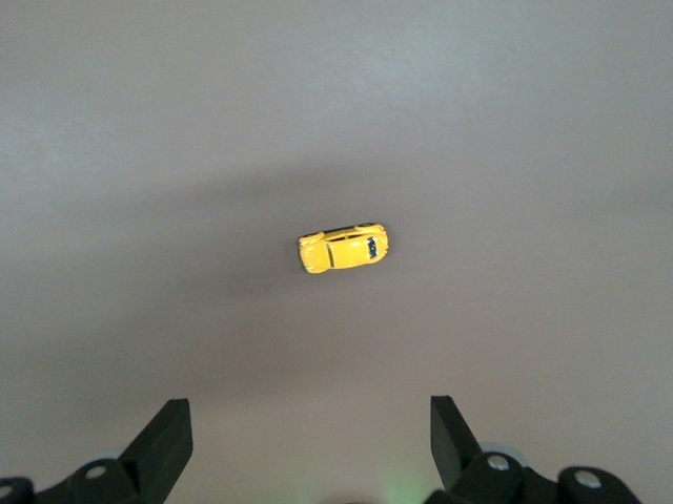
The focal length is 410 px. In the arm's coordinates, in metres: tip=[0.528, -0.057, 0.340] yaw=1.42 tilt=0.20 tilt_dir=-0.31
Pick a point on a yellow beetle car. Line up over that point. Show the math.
Yellow beetle car: at (353, 246)
Going straight down, the gripper lands at: (335, 214)
Error right in the image ≈ 0.021 m
Error up in the image ≈ -0.030 m
Image right, in the arm's axes = (cos(yaw), sin(yaw)) = (cos(1.42), sin(1.42)) = (0.150, 0.989)
Image up, in the arm's axes = (-sin(yaw), cos(yaw)) = (-0.989, 0.150)
Move = error right * image right + error up * image up = 0.021 * (0.150, 0.989) + (-0.030) * (-0.989, 0.150) = (0.033, 0.016) m
Target = tip + move = (0.528, -0.057) + (0.033, 0.016) = (0.561, -0.041) m
Length of the move = sqrt(0.033^2 + 0.016^2) = 0.037 m
Already lined up (within 0.02 m)? 0.037 >= 0.02, so no
